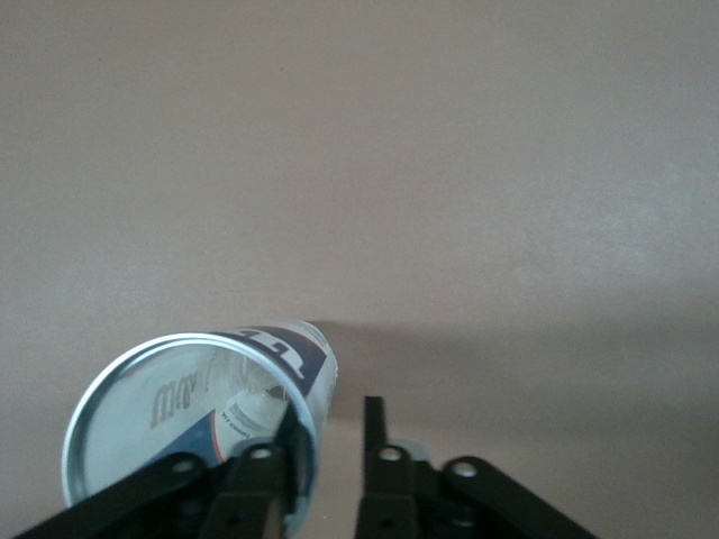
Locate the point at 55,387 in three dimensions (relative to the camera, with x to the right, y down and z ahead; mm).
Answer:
(-252, 93, 354)

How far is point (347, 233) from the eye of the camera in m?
0.347

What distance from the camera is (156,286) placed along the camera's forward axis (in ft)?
1.165

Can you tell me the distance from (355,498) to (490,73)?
1.145ft

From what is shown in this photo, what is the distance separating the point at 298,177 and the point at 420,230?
108 mm

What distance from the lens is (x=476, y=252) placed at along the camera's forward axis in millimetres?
337

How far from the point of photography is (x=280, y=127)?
0.360 m

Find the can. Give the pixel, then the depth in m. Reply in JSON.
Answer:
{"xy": [282, 352], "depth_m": 0.157}

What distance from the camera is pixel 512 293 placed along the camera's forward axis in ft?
1.090

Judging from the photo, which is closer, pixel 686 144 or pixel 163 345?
pixel 163 345

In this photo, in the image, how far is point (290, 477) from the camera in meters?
0.126

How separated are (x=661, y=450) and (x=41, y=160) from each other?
549 millimetres

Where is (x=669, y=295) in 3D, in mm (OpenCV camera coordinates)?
(229, 16, 323)

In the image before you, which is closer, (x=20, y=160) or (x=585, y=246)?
(x=585, y=246)

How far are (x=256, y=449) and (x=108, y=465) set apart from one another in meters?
0.071

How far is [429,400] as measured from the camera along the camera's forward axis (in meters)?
0.329

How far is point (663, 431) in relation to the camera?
0.314 m

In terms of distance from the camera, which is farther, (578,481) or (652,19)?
(652,19)
